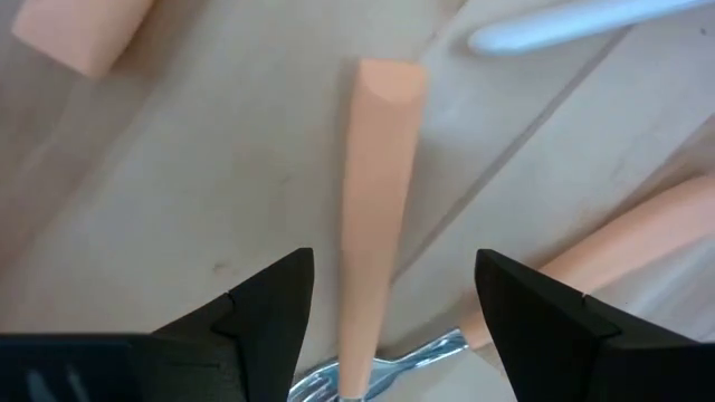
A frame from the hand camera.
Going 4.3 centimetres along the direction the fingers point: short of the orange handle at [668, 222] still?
nope
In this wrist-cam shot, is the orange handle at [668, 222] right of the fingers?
yep
